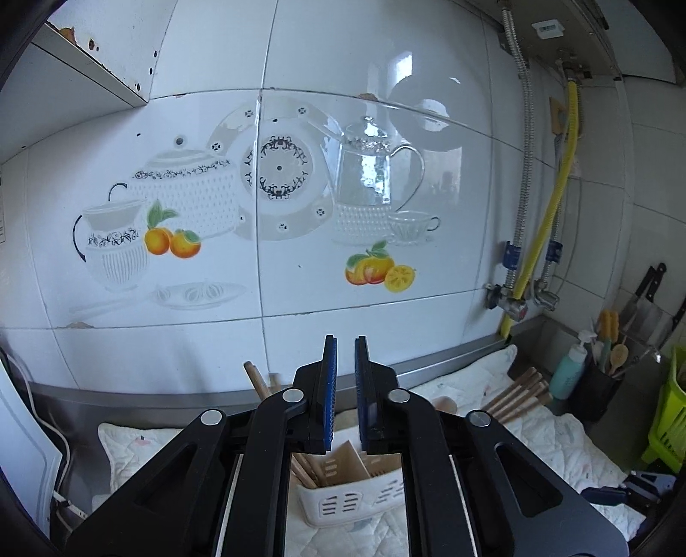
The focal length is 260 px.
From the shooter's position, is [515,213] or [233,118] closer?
[233,118]

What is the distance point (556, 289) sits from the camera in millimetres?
506

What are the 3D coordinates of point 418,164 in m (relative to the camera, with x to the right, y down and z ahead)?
(0.089, -0.137, 0.294)

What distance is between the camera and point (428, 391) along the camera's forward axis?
0.39 metres

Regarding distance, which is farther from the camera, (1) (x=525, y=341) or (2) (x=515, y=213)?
(1) (x=525, y=341)

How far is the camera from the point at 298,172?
0.826 ft

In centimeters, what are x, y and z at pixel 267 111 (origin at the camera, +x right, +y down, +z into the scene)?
(-7.8, -16.5, 21.8)

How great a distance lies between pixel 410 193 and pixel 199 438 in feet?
1.02

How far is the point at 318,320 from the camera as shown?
0.32 meters

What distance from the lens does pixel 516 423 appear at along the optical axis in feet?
1.18

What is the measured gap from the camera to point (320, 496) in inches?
6.93

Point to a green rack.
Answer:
(669, 411)

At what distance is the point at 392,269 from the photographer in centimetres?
33.1

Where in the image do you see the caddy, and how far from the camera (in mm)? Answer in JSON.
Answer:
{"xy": [343, 501], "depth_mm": 192}

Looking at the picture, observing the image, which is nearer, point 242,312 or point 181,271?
point 181,271

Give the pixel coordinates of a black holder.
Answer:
[600,385]

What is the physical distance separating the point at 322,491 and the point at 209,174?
1.021ft

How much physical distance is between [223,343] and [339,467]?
0.632ft

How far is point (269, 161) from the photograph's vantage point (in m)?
0.24

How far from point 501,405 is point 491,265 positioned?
9.75 inches
